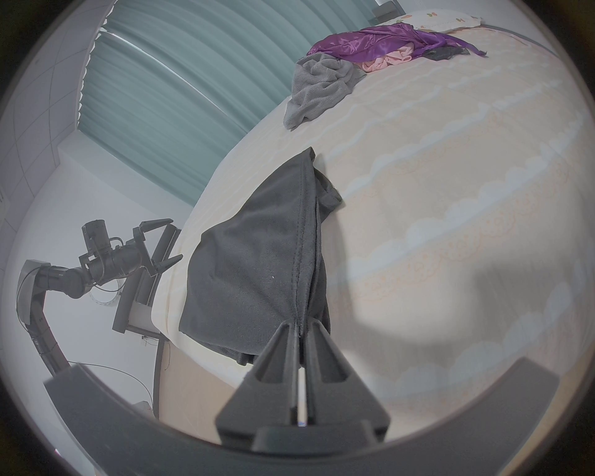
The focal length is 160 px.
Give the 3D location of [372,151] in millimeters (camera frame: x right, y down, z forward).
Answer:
(77, -89, 144)

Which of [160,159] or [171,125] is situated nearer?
[171,125]

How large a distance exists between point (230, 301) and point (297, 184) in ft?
0.485

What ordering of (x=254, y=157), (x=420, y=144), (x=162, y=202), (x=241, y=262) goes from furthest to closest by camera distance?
(x=162, y=202), (x=254, y=157), (x=241, y=262), (x=420, y=144)

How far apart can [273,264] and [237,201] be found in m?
0.260

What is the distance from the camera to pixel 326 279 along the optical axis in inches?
4.36

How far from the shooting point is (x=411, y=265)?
0.266 feet

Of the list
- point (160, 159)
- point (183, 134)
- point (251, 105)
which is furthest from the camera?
point (160, 159)

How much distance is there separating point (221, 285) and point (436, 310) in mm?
206

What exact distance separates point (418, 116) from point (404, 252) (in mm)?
157

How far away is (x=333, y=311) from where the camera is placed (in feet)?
0.330

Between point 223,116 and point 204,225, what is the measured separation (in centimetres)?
146.4

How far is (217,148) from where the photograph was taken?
5.142ft

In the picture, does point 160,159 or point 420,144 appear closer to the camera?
point 420,144

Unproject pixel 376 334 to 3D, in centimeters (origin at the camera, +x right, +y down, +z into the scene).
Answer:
(4.5, 5.4, 7.6)

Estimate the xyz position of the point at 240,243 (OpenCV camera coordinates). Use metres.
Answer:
(-0.071, 0.007, 0.195)

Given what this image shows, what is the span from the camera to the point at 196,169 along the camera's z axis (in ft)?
5.876

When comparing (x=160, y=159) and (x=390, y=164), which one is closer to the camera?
(x=390, y=164)

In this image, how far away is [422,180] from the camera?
0.096 meters

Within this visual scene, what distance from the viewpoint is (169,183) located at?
1.924 metres

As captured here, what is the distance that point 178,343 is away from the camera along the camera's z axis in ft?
0.879

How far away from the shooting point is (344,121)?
0.682 feet

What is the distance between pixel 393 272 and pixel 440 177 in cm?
7.8
